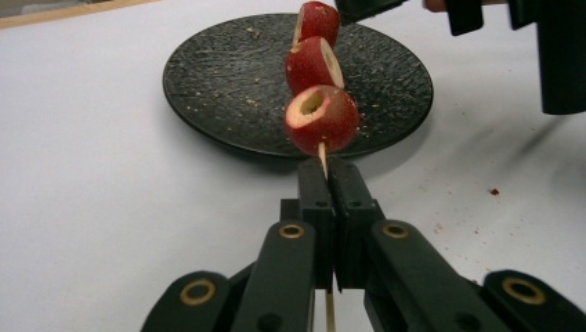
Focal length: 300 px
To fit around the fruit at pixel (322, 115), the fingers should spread 1.1 inches.
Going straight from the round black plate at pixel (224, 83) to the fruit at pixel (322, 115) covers 5.9 inches.
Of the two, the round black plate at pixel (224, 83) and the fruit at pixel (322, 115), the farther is the round black plate.
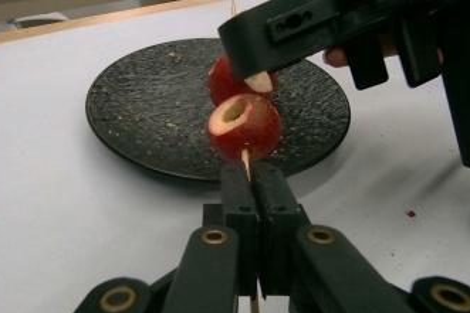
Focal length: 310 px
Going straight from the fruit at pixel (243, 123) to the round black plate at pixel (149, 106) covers 5.6 inches.
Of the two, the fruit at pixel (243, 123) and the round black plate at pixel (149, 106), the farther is the round black plate.
